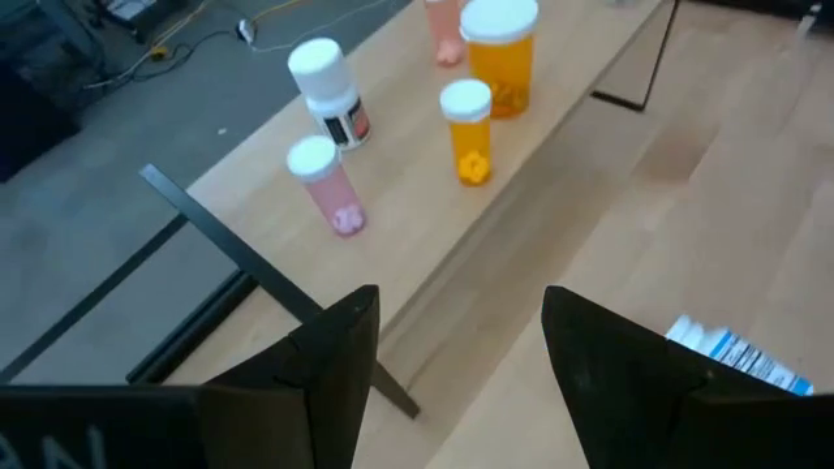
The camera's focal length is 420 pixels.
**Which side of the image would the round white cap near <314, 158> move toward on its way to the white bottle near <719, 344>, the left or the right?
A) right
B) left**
A)

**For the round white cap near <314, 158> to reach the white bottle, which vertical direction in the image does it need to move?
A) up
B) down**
B)

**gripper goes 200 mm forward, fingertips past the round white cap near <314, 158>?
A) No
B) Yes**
B)

